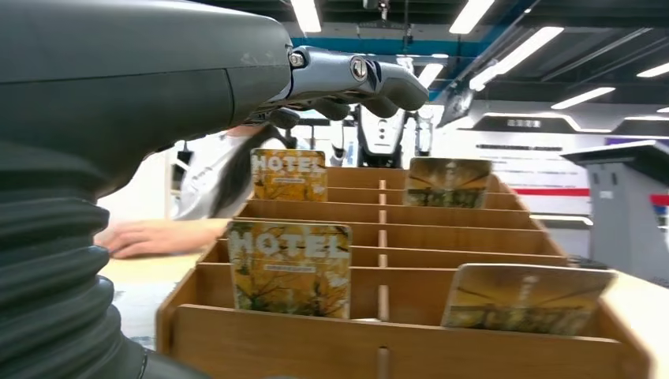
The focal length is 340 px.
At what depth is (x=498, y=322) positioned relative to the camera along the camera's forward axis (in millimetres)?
141

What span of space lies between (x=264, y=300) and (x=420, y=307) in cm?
7.8

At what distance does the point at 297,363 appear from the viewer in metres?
0.15

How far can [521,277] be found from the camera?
0.417 feet

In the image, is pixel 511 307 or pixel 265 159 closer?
pixel 511 307

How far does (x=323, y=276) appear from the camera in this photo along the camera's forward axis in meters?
0.16

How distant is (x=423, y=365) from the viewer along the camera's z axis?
14.1 cm

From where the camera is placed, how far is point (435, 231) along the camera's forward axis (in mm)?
215

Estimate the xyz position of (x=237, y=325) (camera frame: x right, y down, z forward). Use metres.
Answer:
(-0.043, 0.061, 0.149)

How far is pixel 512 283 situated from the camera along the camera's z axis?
0.13 m

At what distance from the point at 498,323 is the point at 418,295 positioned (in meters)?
0.04

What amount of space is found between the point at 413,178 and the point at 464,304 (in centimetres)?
11.1

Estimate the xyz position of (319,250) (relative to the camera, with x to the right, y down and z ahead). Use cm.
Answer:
(-0.7, 2.8, 15.2)

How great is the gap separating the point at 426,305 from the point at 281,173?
134mm

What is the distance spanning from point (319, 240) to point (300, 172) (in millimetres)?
104

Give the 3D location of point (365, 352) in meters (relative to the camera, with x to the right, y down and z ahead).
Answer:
(0.013, 0.070, 0.143)

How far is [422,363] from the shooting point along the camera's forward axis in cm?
14.1

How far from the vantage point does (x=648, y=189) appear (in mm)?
1222

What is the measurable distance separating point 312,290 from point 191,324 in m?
0.06
